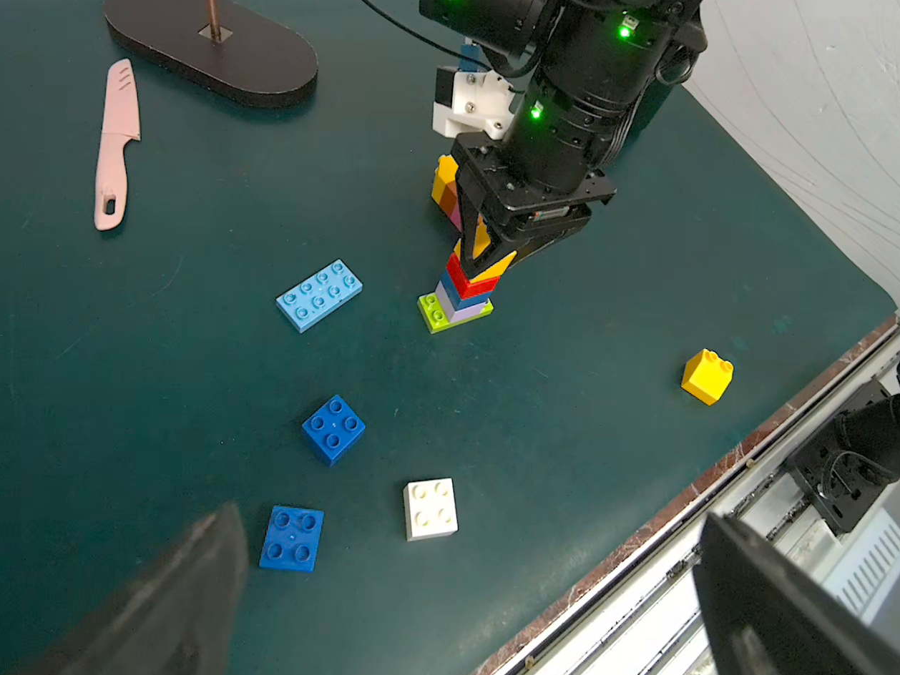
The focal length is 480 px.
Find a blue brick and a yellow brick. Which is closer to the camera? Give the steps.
Blue brick: pixel (310, 301), depth ≈ 39.1 cm
Yellow brick: pixel (705, 382), depth ≈ 44.8 cm
Depths: 39.1 < 44.8
Closer: blue brick
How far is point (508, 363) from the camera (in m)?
0.423
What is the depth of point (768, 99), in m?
0.731
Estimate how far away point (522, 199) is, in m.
0.293
